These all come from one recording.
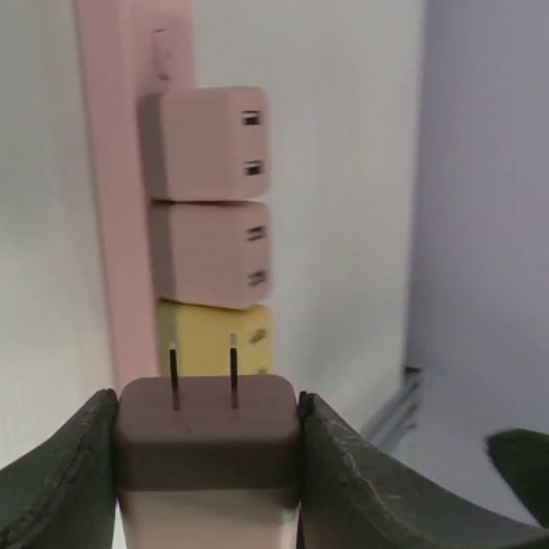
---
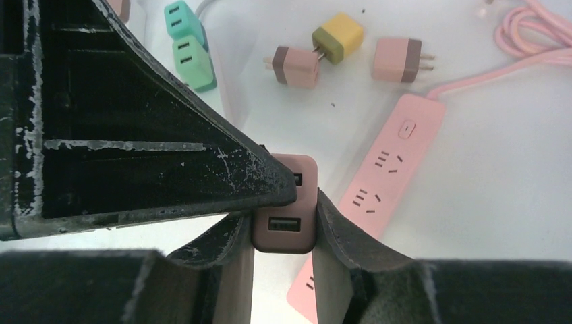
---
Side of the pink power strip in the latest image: right.
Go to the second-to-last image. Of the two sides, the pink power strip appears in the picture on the left.
